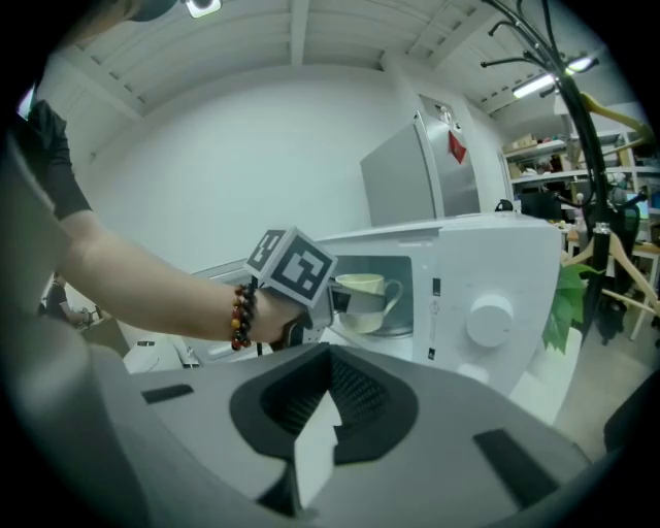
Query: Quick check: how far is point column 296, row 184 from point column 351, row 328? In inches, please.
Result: Estimated: 39.9in.
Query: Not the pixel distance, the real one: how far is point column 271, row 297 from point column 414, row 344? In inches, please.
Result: They're about 8.2in apart.
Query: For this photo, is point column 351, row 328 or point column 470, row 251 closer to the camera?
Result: It's point column 470, row 251.
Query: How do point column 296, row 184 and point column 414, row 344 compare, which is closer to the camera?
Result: The closer one is point column 414, row 344.
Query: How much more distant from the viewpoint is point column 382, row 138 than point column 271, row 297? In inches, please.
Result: by 35.0in
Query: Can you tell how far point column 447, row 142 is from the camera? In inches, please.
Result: About 21.4in from the camera.
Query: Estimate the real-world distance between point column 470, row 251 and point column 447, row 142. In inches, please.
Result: I'd say 34.2in.
